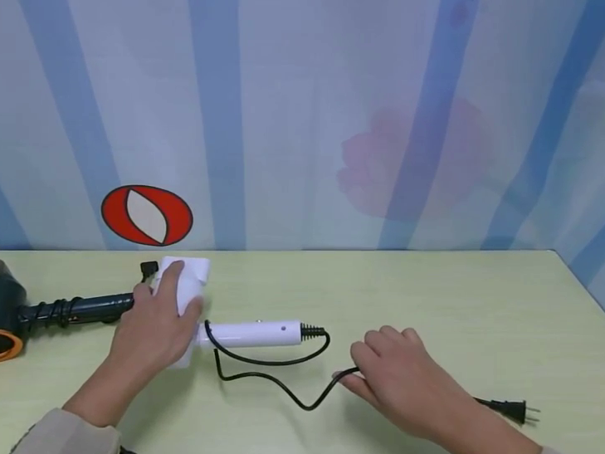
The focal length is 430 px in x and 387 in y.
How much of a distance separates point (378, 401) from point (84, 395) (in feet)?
0.935

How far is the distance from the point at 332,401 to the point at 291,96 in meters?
0.430

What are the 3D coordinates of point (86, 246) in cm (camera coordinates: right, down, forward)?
(-36.6, 3.6, 71.1)

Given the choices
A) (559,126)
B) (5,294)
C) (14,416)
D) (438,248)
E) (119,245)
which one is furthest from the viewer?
(438,248)

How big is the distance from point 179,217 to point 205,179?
0.094 meters

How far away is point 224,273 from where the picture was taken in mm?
696

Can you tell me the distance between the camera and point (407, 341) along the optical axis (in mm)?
473

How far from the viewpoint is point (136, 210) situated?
2.179 ft

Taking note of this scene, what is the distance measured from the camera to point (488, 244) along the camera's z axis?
0.788 metres

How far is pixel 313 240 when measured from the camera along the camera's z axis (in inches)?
29.89

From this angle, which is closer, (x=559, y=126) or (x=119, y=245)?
(x=559, y=126)

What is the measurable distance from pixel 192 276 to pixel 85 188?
0.241 m

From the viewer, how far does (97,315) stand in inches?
22.88

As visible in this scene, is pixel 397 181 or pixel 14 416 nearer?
pixel 14 416

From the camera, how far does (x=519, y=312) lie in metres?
0.676

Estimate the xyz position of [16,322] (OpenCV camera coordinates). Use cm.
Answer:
(-38.0, 14.1, 55.3)

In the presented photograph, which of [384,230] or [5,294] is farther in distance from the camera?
[384,230]

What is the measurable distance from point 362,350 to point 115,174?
433 mm

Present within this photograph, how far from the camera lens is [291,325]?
1.690ft

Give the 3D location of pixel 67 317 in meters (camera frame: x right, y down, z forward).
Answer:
(-0.317, 0.134, 0.565)

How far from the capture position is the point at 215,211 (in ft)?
2.243

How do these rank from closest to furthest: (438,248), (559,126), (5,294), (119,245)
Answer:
(5,294)
(559,126)
(119,245)
(438,248)

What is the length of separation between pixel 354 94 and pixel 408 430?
43.5 cm
